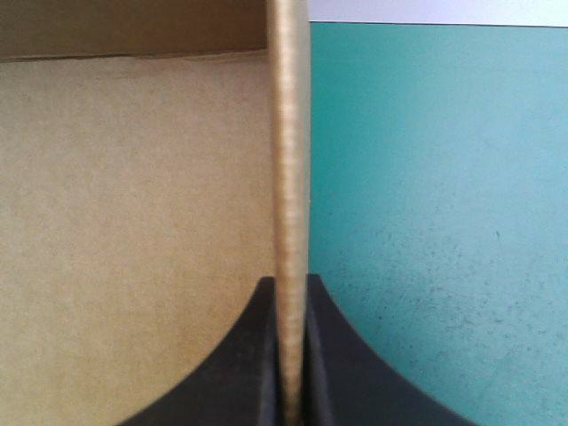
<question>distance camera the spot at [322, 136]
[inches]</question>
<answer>around 18.0 inches</answer>
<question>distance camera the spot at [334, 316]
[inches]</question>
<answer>around 3.8 inches</answer>
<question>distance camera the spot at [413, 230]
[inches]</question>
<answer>around 15.1 inches</answer>
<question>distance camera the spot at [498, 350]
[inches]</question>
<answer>around 12.8 inches</answer>
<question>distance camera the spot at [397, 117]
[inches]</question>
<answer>around 17.1 inches</answer>
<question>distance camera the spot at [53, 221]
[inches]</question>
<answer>around 8.0 inches</answer>
